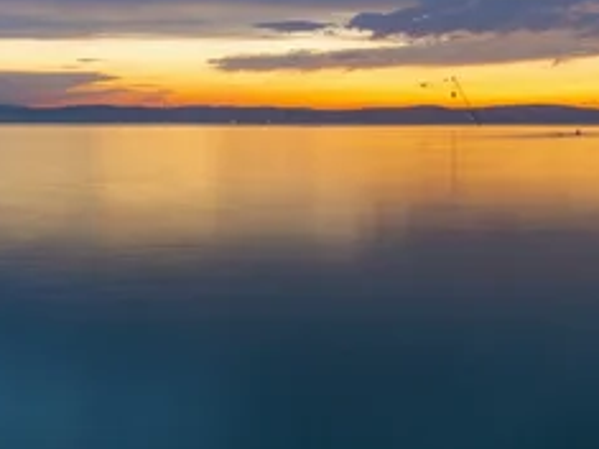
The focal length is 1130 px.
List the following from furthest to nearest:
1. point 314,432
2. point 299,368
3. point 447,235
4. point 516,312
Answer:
point 447,235 > point 516,312 > point 299,368 > point 314,432

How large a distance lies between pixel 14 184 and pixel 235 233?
109 ft

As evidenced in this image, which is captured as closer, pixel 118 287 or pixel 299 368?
pixel 299 368

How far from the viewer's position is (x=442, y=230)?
43824 mm

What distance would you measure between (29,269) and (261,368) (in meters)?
16.2

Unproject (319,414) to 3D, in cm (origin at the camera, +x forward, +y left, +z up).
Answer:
(1786, -34, -292)

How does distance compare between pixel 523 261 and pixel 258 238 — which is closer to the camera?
pixel 523 261

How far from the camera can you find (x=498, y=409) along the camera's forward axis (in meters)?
17.7

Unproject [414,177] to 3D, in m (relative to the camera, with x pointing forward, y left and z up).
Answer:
(79.14, -8.02, 3.27)

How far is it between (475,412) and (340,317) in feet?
29.7

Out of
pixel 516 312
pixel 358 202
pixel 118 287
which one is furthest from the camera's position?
pixel 358 202

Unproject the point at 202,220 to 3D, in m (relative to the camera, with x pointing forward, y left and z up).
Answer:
(49.30, 4.00, 0.19)

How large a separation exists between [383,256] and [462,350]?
582 inches

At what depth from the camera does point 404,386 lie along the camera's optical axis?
63.9ft

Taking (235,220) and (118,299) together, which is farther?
(235,220)

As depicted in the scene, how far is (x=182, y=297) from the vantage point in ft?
97.7

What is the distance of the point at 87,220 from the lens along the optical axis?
163ft

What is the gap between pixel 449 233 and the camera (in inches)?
1688

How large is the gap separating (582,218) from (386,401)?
30649mm

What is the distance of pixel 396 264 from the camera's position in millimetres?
35131

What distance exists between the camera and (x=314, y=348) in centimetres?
2311

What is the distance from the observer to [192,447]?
16368mm

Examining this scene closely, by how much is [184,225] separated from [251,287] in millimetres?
16654
